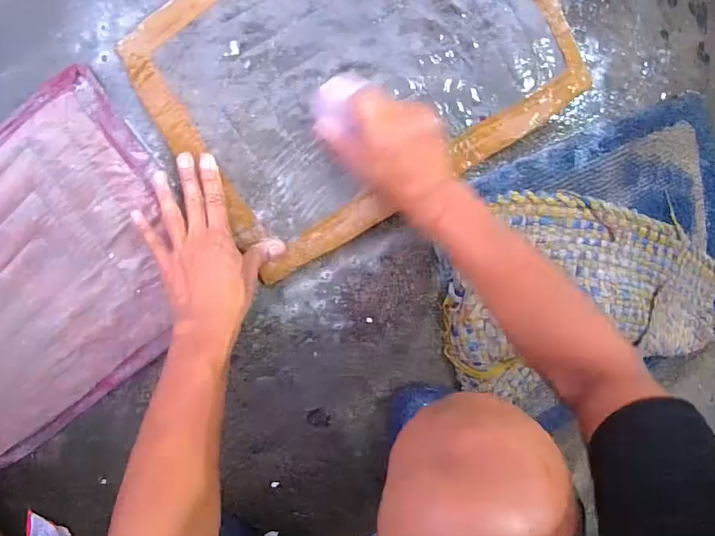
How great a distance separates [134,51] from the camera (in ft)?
1.40

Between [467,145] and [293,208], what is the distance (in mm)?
204

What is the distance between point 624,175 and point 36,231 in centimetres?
73.2

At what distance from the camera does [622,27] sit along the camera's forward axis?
51.3cm

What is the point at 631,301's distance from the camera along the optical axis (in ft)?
1.95

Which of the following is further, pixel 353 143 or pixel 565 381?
pixel 353 143

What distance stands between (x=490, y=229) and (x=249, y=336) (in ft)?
0.98

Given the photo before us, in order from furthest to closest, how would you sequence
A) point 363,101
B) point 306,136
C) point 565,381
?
1. point 306,136
2. point 363,101
3. point 565,381

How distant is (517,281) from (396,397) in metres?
0.28

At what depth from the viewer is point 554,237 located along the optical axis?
569 mm

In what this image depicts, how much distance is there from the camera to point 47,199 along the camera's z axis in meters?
0.46

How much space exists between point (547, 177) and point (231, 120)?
369mm

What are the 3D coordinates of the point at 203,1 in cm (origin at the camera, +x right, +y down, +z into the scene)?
(-15.6, -27.2, 42.7)

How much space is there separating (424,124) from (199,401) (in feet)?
1.03

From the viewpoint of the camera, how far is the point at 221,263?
17.39 inches

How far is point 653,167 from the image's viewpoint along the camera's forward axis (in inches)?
22.66

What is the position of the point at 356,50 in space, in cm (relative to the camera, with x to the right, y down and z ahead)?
(0.1, -22.4, 46.8)

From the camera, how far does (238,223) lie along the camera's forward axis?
50.3cm

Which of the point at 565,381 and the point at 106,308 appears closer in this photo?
the point at 565,381

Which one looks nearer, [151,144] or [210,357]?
[210,357]

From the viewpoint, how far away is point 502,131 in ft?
1.71

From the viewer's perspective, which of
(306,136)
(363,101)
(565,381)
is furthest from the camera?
(306,136)

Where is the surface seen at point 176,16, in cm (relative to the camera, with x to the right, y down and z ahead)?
(-18.4, -25.7, 42.7)
